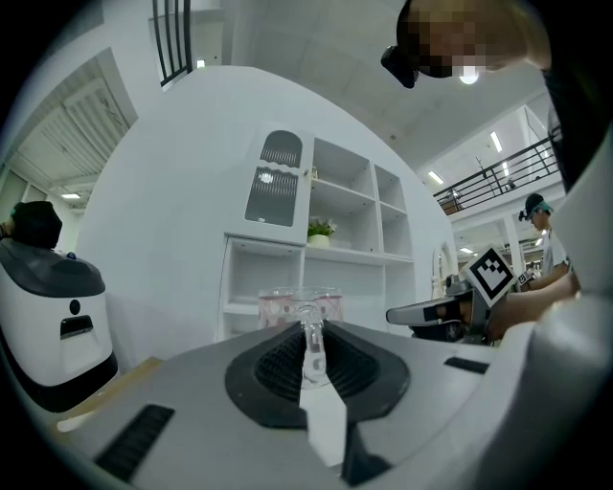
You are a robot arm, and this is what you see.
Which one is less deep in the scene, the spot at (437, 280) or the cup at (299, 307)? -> The cup at (299, 307).
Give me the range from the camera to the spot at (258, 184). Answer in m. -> 0.532 metres.
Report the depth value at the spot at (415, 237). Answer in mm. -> 1176 millimetres.
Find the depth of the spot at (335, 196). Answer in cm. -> 74.3 centimetres.
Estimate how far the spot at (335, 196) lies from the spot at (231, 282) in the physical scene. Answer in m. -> 0.652 metres.
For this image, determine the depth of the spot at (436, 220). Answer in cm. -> 147.3 centimetres.
